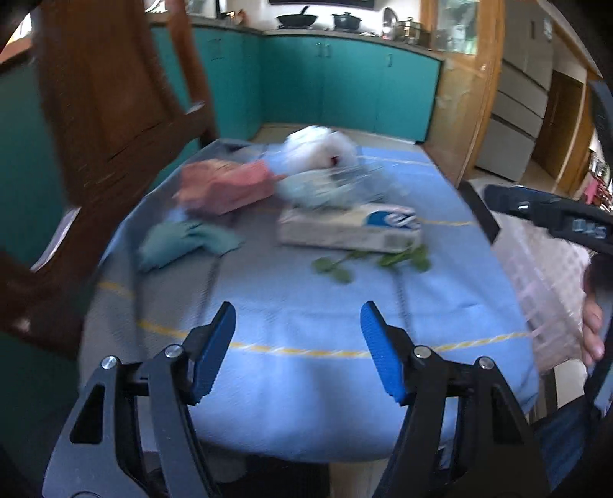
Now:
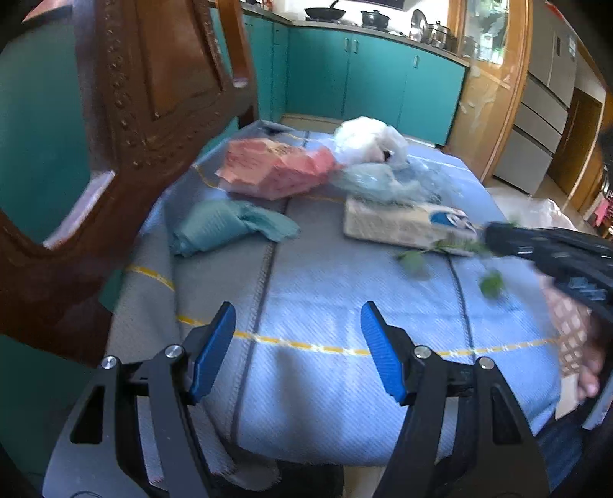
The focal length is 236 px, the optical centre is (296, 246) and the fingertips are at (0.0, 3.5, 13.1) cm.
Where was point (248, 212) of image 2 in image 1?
[196, 229]
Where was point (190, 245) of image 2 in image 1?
[148, 262]
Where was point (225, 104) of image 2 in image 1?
[176, 132]
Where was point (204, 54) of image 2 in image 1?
[153, 91]
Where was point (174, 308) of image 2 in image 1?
[135, 317]
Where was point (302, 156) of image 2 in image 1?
[240, 174]
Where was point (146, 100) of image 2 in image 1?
[100, 146]
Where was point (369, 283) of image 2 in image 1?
[303, 286]
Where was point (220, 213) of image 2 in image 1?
[173, 232]
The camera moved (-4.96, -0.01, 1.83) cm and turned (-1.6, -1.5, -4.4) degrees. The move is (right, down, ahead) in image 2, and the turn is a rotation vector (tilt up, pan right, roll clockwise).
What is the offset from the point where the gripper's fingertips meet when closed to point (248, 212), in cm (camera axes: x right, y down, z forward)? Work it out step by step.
Same point in image 1: (196, 229)
Lens distortion: too large to triangulate
Depth ≈ 19.8 cm
Right of the camera ≈ -4.1 cm
Down from the camera ≈ -3.0 cm
From the fingertips = (right, down, depth) − fingertips = (-4.1, -3.0, 19.8) − (0.0, 3.5, 13.1) = (-4.1, -6.5, 6.7) cm
Between the fingers? no
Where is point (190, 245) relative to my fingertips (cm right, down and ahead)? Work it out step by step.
Same point in image 1: (148, 262)
Lens distortion: too large to triangulate
Depth ≈ 17.8 cm
Right of the camera ≈ -8.6 cm
Down from the camera ≈ -0.1 cm
From the fingertips = (right, down, depth) − fingertips = (-8.6, -0.1, 17.8) − (0.0, 3.5, 13.1) = (-8.6, -3.6, 4.7) cm
Between the fingers? no
